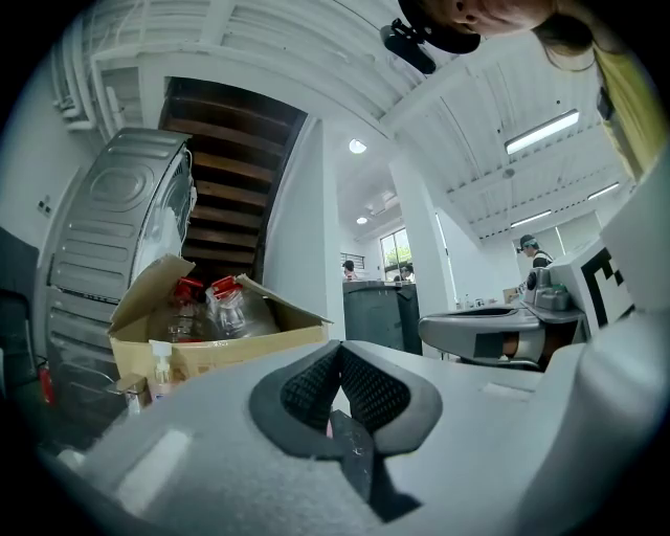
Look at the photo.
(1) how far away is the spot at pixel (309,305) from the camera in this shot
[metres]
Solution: Approximately 0.838 m.
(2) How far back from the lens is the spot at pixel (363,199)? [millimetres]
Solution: Approximately 5874 mm.
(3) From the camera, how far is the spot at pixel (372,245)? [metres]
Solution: Approximately 7.584 m.
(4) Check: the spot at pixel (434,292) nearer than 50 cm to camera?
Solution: Nope.
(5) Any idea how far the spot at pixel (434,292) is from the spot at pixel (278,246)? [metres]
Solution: Approximately 1.464 m.
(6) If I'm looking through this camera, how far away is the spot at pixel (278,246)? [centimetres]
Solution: Approximately 155.1 cm.
